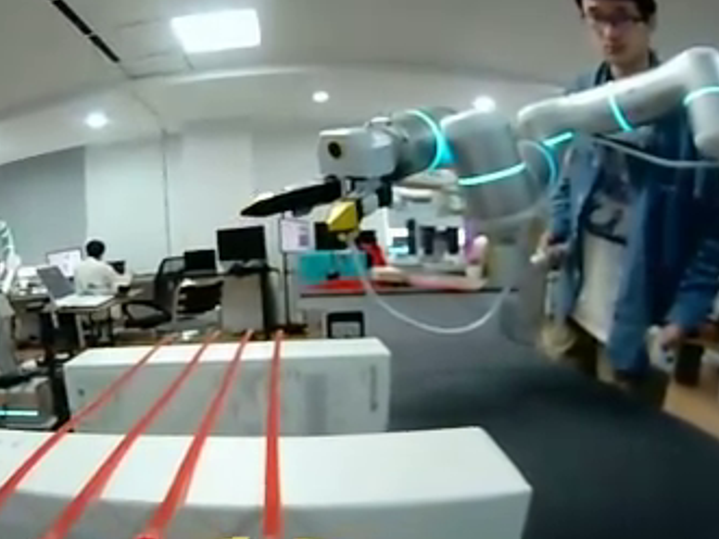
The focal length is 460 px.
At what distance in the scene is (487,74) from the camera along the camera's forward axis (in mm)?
4129

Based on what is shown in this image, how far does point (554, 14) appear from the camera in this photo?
2.852 m

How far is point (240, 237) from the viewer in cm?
483.7

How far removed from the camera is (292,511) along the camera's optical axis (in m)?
0.136

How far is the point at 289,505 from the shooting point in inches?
5.37

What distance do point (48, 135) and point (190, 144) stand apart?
1678 mm

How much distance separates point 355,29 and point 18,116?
3134 mm

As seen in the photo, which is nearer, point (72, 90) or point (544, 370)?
point (544, 370)

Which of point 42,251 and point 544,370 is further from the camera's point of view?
point 42,251

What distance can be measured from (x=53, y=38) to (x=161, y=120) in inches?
85.69

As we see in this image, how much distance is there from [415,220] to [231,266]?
219.9 centimetres

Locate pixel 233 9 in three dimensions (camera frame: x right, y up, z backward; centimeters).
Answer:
(-76.1, 182.3, -272.7)

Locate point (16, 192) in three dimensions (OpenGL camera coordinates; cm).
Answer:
(-444.8, 123.6, -484.1)

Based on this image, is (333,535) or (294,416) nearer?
(333,535)

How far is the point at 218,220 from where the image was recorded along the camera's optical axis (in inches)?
200.87

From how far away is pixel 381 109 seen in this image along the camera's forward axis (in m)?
5.025

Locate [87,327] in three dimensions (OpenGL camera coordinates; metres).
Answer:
(-2.806, -0.534, -4.165)

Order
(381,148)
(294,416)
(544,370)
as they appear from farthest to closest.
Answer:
(544,370) → (381,148) → (294,416)

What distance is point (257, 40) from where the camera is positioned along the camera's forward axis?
320.8 centimetres

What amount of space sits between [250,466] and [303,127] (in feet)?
17.258

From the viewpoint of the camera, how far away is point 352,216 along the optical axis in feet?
1.684

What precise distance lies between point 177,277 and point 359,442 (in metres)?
3.517

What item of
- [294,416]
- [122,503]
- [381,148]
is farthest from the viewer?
[381,148]
